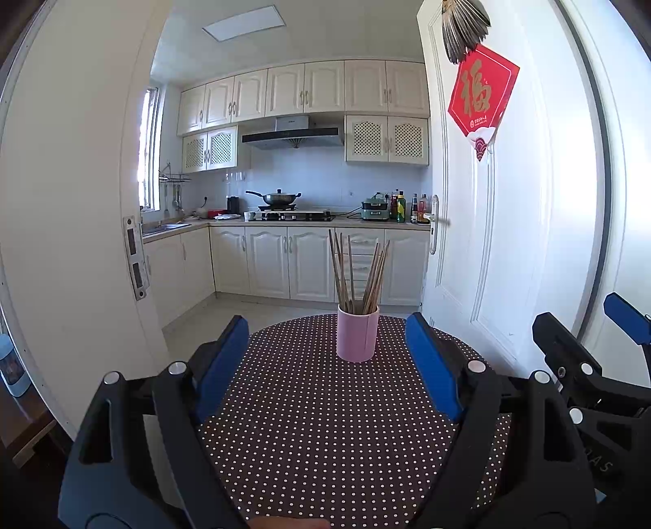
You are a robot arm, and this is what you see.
Pixel (311,434) has a depth from the camera of 0.28 meters.
Measured from the camera, the closer of pixel (173,104) and pixel (308,54) is pixel (308,54).
Pixel (314,240) is at a depth of 2.03 meters.
Looking through the camera, pixel (384,53) is about 1.62 meters away.
